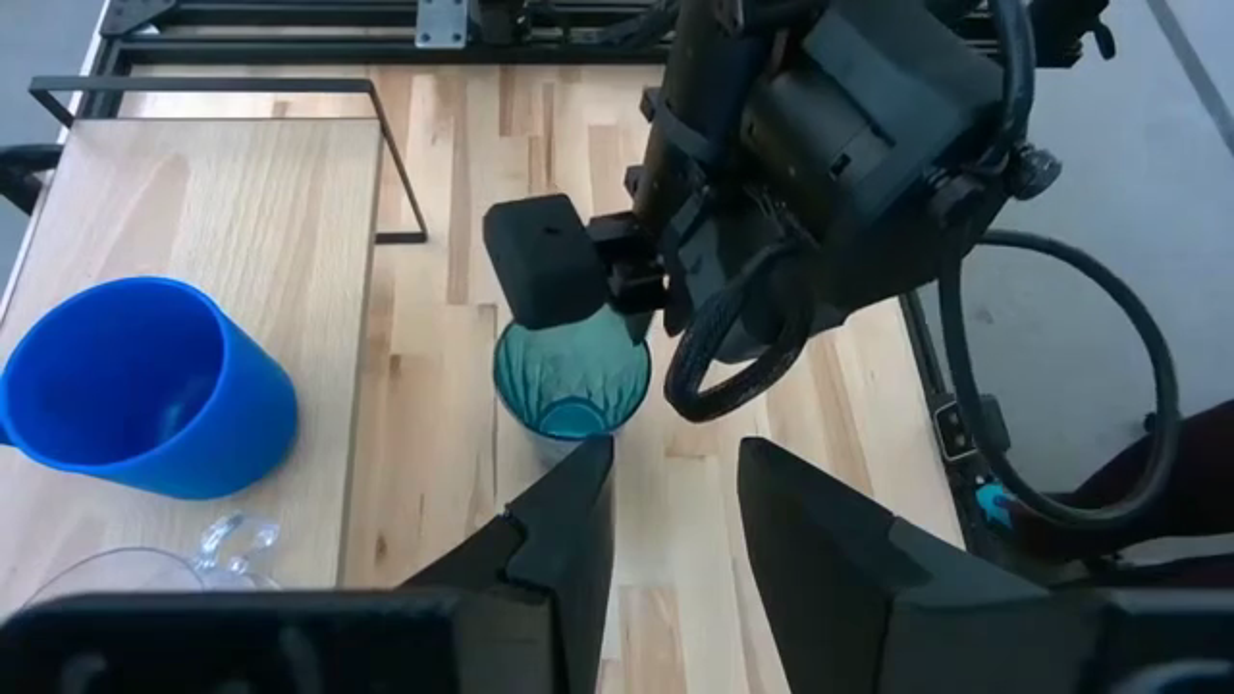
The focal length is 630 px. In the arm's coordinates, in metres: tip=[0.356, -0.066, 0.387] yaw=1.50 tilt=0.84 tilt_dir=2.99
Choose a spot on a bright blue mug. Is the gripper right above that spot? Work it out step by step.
Bright blue mug: at (147, 398)
Spot straight below the gripper: (594, 630)
Error right in the image ≈ -0.231 m
Error up in the image ≈ 0.091 m
Image right, in the arm's axes = (cos(yaw), sin(yaw)) = (cos(1.50), sin(1.50)) = (0.071, 0.997)
Image up, in the arm's axes = (-sin(yaw), cos(yaw)) = (-0.997, 0.071)
Move = error right × image right + error up × image up = -0.231 × (0.071, 0.997) + 0.091 × (-0.997, 0.071) = (-0.107, -0.224) m
Target = tip + move = (0.356, -0.066) + (-0.107, -0.224) = (0.249, -0.290) m
Length of the move = √((-0.107)² + (-0.224)²) = 0.248 m
Lined up (within 0.02 m)? 0.248 ≥ 0.02, so no
